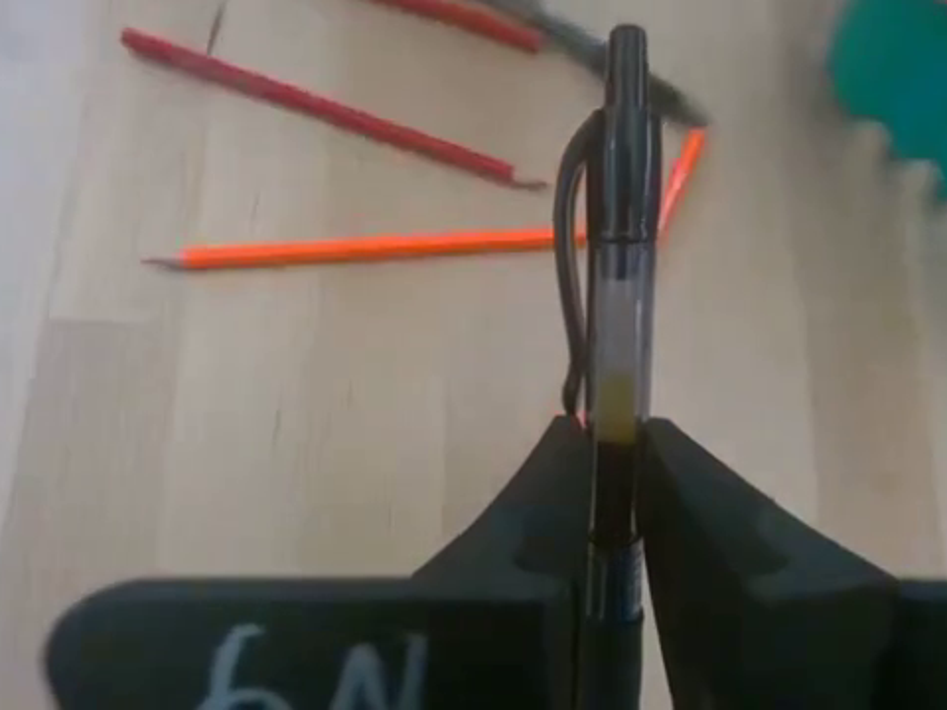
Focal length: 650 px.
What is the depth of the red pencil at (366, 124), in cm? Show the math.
True size ≈ 17.2 cm
Edges: (123, 37), (539, 187)
Size in the image = sqrt((539 - 123)^2 + (187 - 37)^2) = 442 px
Distance from the camera = focal length * true size / size in the image = 650 * 17.2 / 442 = 25.3 cm
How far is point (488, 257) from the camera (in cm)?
24.8
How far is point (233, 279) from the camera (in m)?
0.24
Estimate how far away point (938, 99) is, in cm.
23.5
